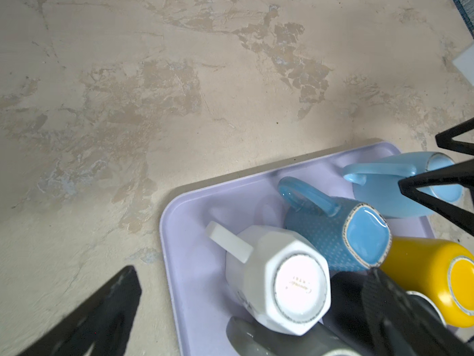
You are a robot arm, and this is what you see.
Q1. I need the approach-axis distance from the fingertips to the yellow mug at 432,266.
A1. About 98 millimetres

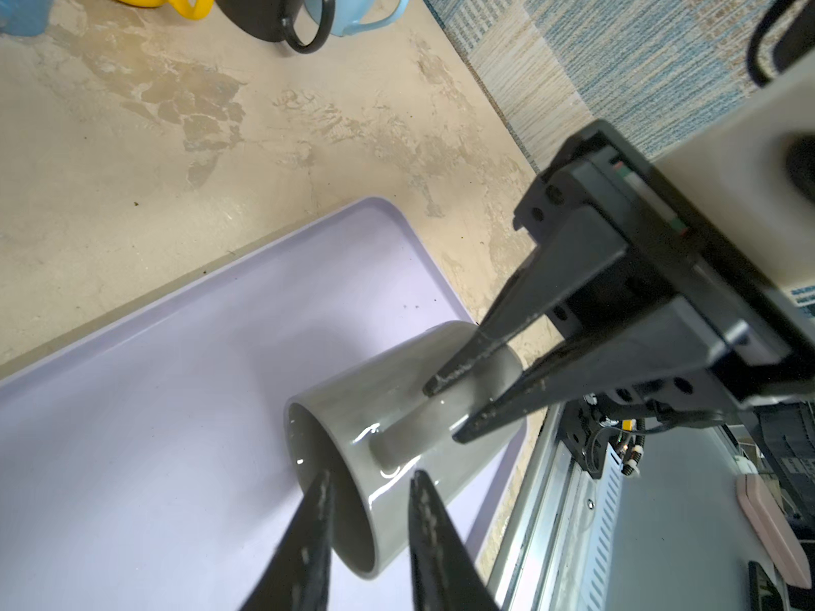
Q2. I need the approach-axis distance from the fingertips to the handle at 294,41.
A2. About 337 millimetres

